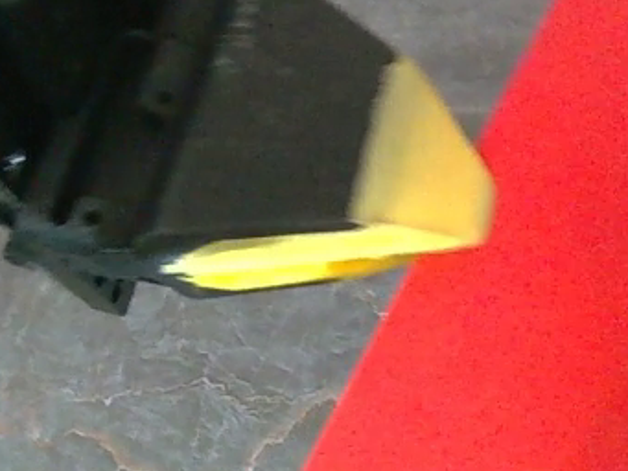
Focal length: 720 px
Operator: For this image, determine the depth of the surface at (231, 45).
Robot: 133 millimetres
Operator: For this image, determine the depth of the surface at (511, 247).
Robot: 158 millimetres
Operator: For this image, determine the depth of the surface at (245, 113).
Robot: 129 millimetres
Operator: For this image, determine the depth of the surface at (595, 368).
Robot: 153 millimetres
